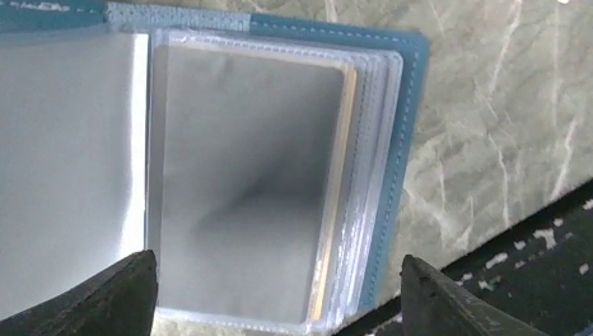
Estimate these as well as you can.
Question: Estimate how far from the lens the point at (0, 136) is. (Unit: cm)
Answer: 15.4

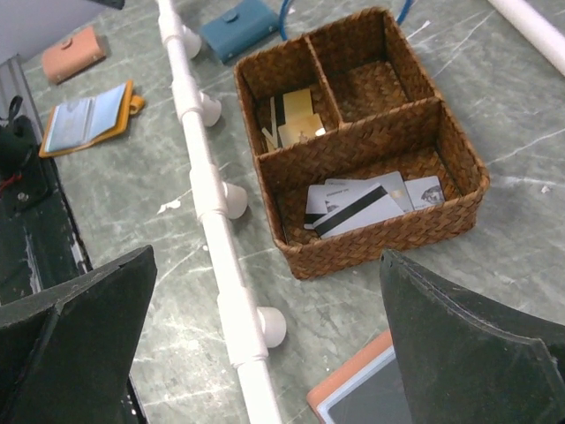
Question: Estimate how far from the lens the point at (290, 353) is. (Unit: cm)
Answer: 36.9

